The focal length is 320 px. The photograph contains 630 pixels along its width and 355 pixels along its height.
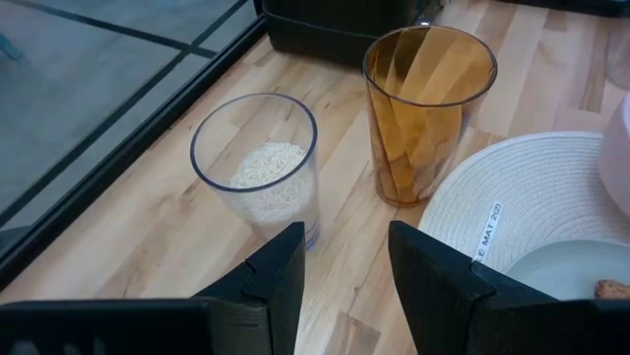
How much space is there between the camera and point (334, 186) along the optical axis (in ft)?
1.189

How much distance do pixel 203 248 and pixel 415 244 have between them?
11.65 inches

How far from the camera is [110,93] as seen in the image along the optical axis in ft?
6.366

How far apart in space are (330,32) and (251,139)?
24.9 centimetres

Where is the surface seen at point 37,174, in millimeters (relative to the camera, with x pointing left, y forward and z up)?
(1451, 1630, 32)

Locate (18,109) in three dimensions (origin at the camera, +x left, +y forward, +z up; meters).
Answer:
(1.853, 1.947, 0.434)

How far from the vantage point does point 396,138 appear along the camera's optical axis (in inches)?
9.57

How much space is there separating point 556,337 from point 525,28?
0.587 meters

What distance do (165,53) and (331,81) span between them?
2.078m

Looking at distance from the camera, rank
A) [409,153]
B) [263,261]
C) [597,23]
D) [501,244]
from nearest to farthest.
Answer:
1. [263,261]
2. [409,153]
3. [501,244]
4. [597,23]

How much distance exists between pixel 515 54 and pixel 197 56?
79.68 inches

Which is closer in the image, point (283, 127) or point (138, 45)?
point (283, 127)

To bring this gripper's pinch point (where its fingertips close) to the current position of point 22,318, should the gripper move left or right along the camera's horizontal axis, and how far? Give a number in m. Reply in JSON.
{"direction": "left", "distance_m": 0.043}

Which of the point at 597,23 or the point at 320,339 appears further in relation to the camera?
the point at 597,23

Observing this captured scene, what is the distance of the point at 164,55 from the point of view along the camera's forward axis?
2105mm

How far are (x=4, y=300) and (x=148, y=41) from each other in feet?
7.767

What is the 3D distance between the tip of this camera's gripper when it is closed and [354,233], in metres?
0.223

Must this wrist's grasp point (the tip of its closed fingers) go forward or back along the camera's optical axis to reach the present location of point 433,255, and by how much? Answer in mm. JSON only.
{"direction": "back", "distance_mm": 32}

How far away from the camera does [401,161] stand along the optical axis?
0.875ft

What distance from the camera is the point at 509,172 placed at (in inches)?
13.68

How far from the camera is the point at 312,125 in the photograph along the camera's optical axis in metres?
0.218

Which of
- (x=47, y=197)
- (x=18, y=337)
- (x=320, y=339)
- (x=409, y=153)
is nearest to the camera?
(x=18, y=337)

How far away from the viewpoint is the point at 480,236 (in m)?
0.310

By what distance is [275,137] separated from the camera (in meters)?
0.268

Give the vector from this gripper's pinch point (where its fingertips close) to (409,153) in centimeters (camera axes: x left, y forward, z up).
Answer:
(-6.3, 14.3, 4.0)

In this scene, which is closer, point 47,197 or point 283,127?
point 283,127

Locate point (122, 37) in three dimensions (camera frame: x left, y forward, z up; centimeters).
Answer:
(142.3, 229.1, 103.3)
